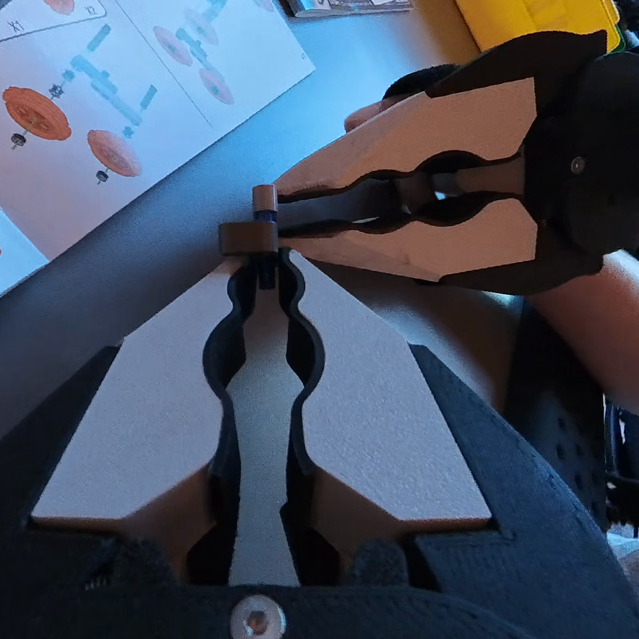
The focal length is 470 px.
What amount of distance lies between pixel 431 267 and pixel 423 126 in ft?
0.156

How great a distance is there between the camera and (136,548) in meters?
0.060

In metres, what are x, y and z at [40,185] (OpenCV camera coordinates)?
(-0.073, -0.035, 0.114)

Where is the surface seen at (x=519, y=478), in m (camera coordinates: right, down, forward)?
(0.029, 0.023, 0.074)

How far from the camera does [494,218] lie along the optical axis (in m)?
0.175

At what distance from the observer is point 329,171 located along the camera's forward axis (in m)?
0.149

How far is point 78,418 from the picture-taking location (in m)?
0.076

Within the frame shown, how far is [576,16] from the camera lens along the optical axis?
1.445 ft

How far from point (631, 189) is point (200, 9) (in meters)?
0.184

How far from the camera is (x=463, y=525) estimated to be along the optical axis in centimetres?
6.8

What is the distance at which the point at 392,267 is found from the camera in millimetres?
168

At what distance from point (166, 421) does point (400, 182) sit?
0.605ft

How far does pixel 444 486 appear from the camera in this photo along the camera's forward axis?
0.072 meters

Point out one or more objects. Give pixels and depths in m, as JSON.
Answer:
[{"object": "small blue plastic pin", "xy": [264, 275], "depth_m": 0.137}]
